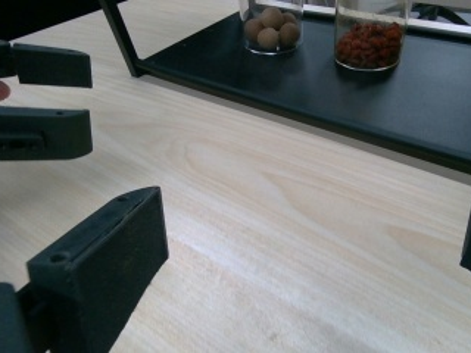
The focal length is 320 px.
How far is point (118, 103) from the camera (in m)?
0.293
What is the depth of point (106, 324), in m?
0.066
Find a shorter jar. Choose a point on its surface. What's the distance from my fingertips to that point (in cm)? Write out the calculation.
Where the fingertips would meet: pixel (308, 195), depth ≈ 11.2 cm
Shorter jar: pixel (371, 19), depth ≈ 26.6 cm
Ahead = object depth − fingertip depth = 26.6 − 11.2 = 15.4 cm
Right of the fingertips ≈ 6.5 cm
Down from the fingertips ≈ -13.8 cm
Total distance = √(ahead² + right² + down²) = √(15.4² + 6.5² + (-13.8)²) = 21.7 cm
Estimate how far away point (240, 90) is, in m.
0.269
